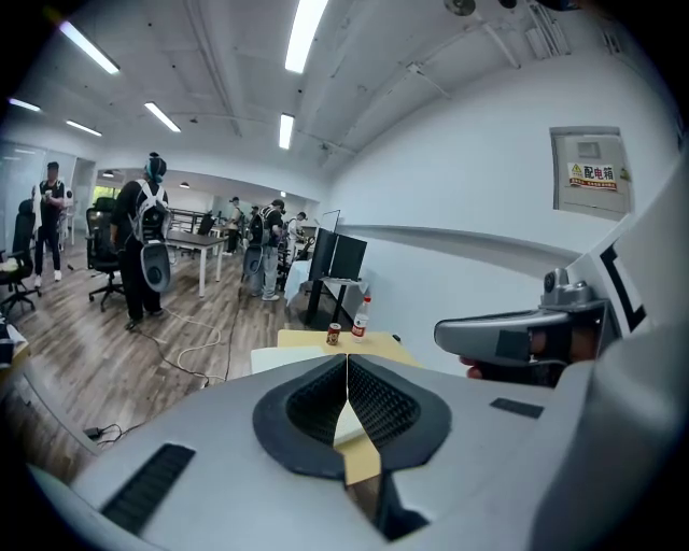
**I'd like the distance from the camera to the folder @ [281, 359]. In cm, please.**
Approximately 45.3 cm

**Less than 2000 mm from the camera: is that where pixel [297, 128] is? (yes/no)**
No

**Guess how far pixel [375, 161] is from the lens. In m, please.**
Approximately 2.239 m

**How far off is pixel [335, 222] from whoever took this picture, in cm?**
Approximately 298.5 cm

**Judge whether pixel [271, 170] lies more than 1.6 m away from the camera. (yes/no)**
Yes

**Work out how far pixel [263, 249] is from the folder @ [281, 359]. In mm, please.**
Approximately 2102 mm

